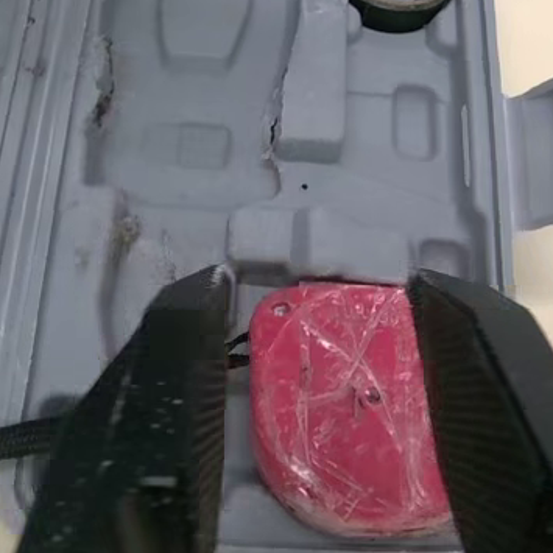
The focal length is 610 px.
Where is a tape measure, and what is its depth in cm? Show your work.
Pixel: (351, 407)
Edge pixels: (315, 283), (361, 537)
Size in pixels = √((361 - 315)² + (537 - 283)²) = 258 px
True size ≈ 5.8 cm
Distance = focal length · true size / size in pixels = 610 · 5.8 / 258 = 13.7 cm
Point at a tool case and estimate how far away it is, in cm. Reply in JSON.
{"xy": [164, 66], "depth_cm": 17.5}
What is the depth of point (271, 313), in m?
0.148
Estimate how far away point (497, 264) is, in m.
0.160
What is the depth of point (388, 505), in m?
0.132
